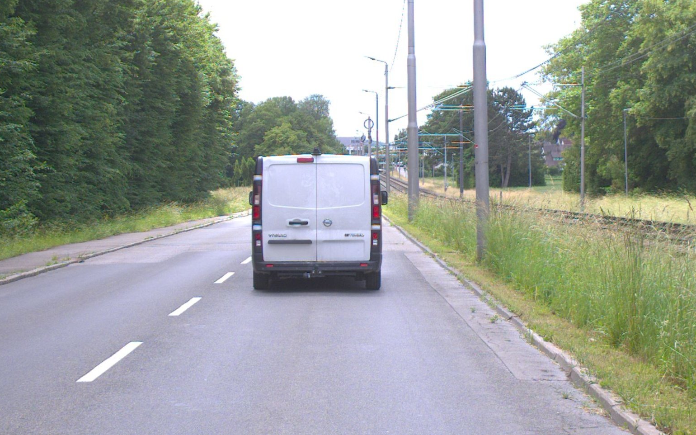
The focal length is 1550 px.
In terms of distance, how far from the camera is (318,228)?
2094 cm

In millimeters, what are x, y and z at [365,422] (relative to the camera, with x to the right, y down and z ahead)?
(115, 1320, 10042)

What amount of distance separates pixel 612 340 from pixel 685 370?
306 cm

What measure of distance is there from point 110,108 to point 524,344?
4521 cm

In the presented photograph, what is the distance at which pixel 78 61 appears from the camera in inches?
2074

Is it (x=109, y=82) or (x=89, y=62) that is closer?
(x=89, y=62)

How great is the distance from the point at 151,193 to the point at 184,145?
9.27 meters

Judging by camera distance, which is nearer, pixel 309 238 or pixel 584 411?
pixel 584 411

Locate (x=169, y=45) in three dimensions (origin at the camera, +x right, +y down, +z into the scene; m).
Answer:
(-8.27, -7.90, 71.56)

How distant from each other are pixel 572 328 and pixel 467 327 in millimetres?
1526

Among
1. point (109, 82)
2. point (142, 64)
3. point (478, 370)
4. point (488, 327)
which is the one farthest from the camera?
point (142, 64)

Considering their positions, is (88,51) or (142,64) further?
(142,64)

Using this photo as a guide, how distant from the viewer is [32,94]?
150 feet

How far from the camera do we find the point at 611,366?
11.9 metres

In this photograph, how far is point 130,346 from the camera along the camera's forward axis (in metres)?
14.3

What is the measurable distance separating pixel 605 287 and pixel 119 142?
48.4 m

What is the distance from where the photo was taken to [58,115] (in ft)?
160

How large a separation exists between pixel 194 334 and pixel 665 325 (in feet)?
16.8

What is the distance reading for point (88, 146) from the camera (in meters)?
54.9

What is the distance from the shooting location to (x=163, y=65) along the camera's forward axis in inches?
2725

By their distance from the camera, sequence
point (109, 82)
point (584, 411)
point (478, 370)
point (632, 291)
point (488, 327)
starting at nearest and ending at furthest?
point (584, 411)
point (478, 370)
point (632, 291)
point (488, 327)
point (109, 82)

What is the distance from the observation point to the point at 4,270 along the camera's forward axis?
2860cm

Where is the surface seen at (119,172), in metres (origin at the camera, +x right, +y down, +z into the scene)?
(-8.79, -1.73, 59.67)
